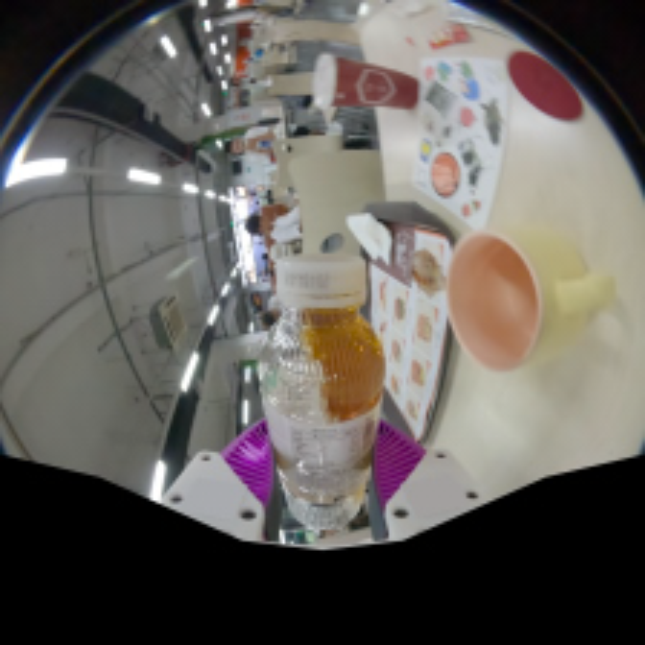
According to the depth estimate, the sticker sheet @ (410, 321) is three hundred eighty-eight millimetres from the camera.
